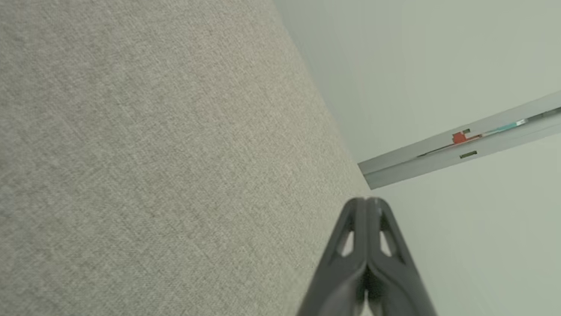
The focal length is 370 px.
What's the distance from my viewpoint to the spot at pixel (x=108, y=138)? Answer in cm.
Answer: Approx. 18.7 cm.
The spot at pixel (x=280, y=210) vs the spot at pixel (x=512, y=124), which is nearer the lens?
Answer: The spot at pixel (x=280, y=210).
camera distance: the spot at pixel (x=538, y=151) less than the spot at pixel (x=74, y=55)? (yes/no)
Answer: No.
how far between the spot at pixel (x=127, y=257) and the spot at pixel (x=538, y=151)
Answer in cm.
Answer: Approx. 74.2 cm.
